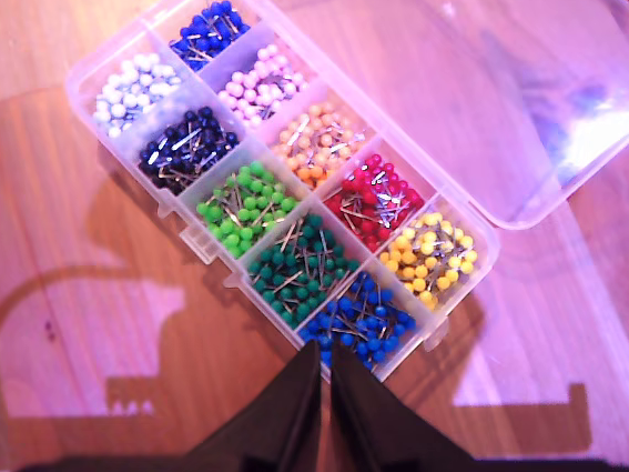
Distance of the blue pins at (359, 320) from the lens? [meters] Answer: 0.147 m.
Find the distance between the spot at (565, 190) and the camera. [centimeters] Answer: 16.8 cm.
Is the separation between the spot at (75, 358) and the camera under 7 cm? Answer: No.
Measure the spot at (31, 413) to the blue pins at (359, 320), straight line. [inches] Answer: 3.9 in.
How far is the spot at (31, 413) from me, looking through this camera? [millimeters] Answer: 144 mm.
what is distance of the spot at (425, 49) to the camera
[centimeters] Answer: 17.8 cm.
